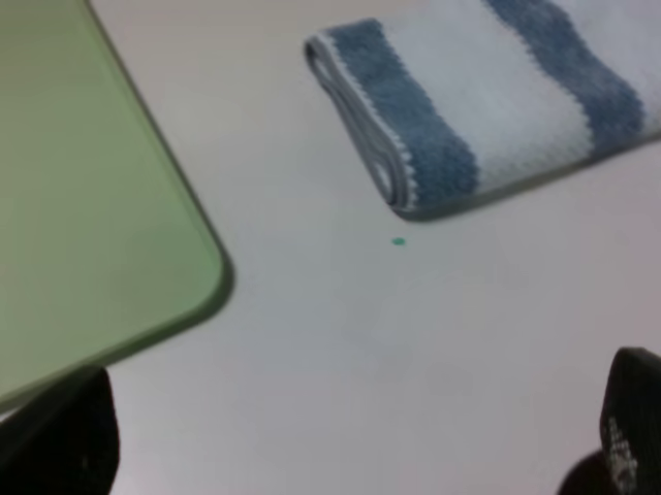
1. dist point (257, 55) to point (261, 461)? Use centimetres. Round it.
32
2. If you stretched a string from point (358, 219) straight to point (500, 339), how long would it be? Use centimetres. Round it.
12
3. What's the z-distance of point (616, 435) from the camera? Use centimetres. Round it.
11
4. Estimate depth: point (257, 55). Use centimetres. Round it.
51
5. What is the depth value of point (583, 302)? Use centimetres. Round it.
39
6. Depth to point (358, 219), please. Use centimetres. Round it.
42
